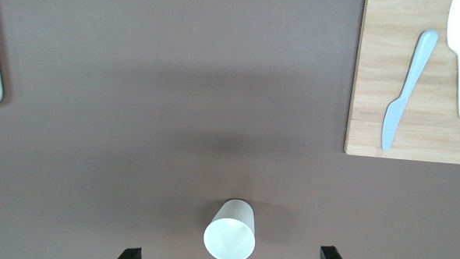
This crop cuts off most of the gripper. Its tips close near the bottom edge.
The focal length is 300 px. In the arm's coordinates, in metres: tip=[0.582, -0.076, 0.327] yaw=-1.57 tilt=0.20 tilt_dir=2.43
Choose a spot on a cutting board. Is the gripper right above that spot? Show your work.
Cutting board: pixel (401, 11)
Where the gripper would land: (269, 125)
Error right in the image ≈ 0.178 m
Error up in the image ≈ 0.161 m
Image right, in the arm's axes = (cos(yaw), sin(yaw)) = (cos(-1.57), sin(-1.57)) = (0.001, -1.000)
Image up, in the arm's axes = (-sin(yaw), cos(yaw)) = (1.000, 0.001)
Move = error right × image right + error up × image up = 0.178 × (0.001, -1.000) + 0.161 × (1.000, 0.001) = (0.161, -0.178) m
Goal = tip + move = (0.582, -0.076) + (0.161, -0.178) = (0.743, -0.254) m
Length of the move = √(0.161² + (-0.178)²) = 0.240 m
Lined up (within 0.02 m)? 0.240 ≥ 0.02, so no
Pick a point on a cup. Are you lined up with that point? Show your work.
Cup: pixel (229, 235)
Where the gripper would land: (269, 125)
Error right in the image ≈ -0.053 m
Error up in the image ≈ -0.154 m
Image right, in the arm's axes = (cos(yaw), sin(yaw)) = (cos(-1.57), sin(-1.57)) = (0.001, -1.000)
Image up, in the arm's axes = (-sin(yaw), cos(yaw)) = (1.000, 0.001)
Move = error right × image right + error up × image up = -0.053 × (0.001, -1.000) + (-0.154) × (1.000, 0.001) = (-0.154, 0.053) m
Goal = tip + move = (0.582, -0.076) + (-0.154, 0.053) = (0.428, -0.023) m
Length of the move = √((-0.154)² + 0.053²) = 0.163 m
Lined up (within 0.02 m)? 0.163 ≥ 0.02, so no
